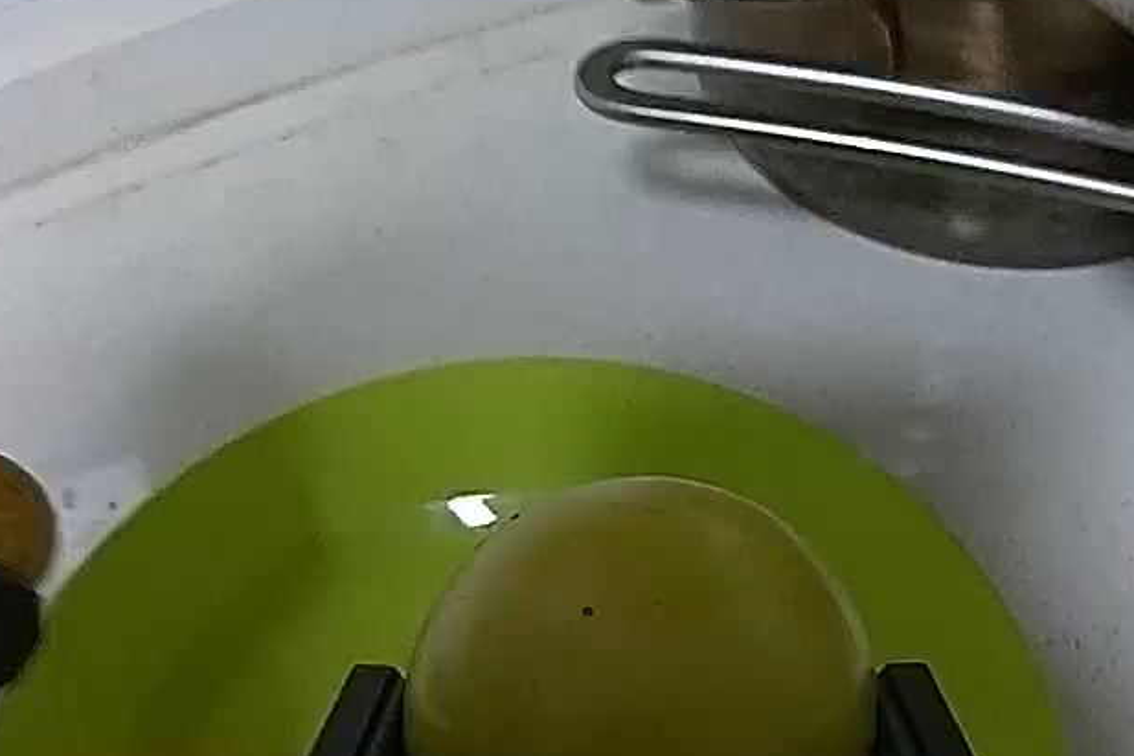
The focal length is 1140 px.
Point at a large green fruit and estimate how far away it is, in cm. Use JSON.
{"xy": [636, 692], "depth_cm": 9.3}
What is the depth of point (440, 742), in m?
0.100
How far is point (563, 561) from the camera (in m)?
0.101
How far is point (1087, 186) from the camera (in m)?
0.238
